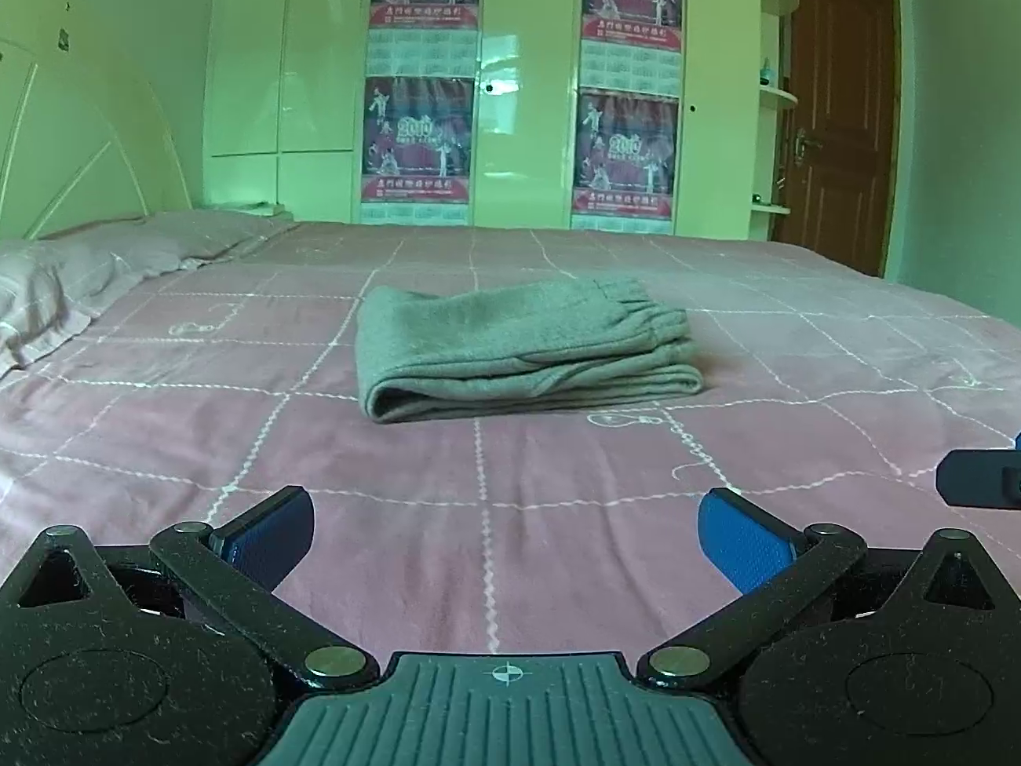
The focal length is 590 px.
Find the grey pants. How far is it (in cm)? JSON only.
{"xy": [525, 351], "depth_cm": 44.2}
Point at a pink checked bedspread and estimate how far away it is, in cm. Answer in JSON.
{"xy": [509, 555], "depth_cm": 27.7}
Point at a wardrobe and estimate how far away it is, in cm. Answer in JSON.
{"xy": [533, 45], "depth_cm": 190.0}
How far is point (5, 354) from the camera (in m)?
0.461
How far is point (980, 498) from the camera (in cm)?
13.9
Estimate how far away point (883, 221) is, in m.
2.709
